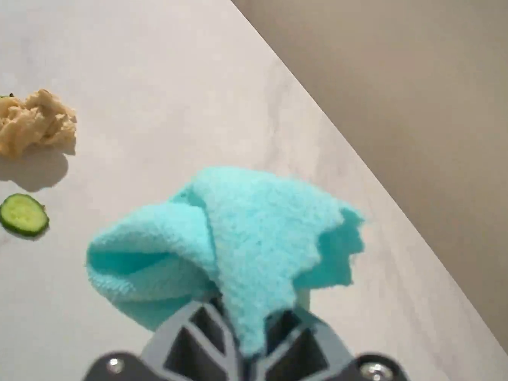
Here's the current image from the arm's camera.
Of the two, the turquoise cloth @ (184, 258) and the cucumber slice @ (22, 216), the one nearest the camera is the turquoise cloth.
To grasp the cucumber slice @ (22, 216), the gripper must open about 3 cm.
